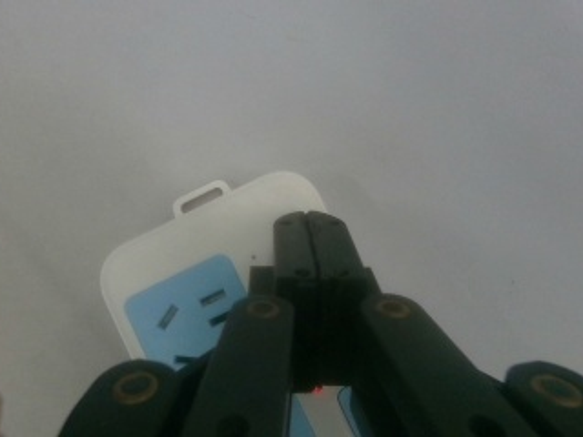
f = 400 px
how far is it the strip @ (x=186, y=274) to the spot at (x=374, y=51)
Reply in plain English.
Answer: A string stretched from the strip @ (x=186, y=274) to the spot at (x=374, y=51) would measure 0.104 meters.
i need the depth for the strip @ (x=186, y=274)
Reply in plain English.
Answer: The distance between the camera and the strip @ (x=186, y=274) comes out to 0.115 meters.
For this photo, is the spot at (x=55, y=190) or the spot at (x=357, y=334) closer to the camera? Reply in plain English.
Answer: In this photo, of the spot at (x=55, y=190) and the spot at (x=357, y=334), the one closer to the camera is the spot at (x=357, y=334).
How far away from the viewer does the spot at (x=538, y=283) sit? Reply in plain English.
Answer: The picture puts the spot at (x=538, y=283) at a depth of 0.147 meters.
Determine whether the spot at (x=115, y=348) is positioned at a distance of less than 0.1 meters from the camera.
Answer: No
Let me check the distance from the spot at (x=268, y=108) to the spot at (x=357, y=334). Reply in plain English.
Answer: Going straight from the spot at (x=268, y=108) to the spot at (x=357, y=334) covers 0.096 meters.
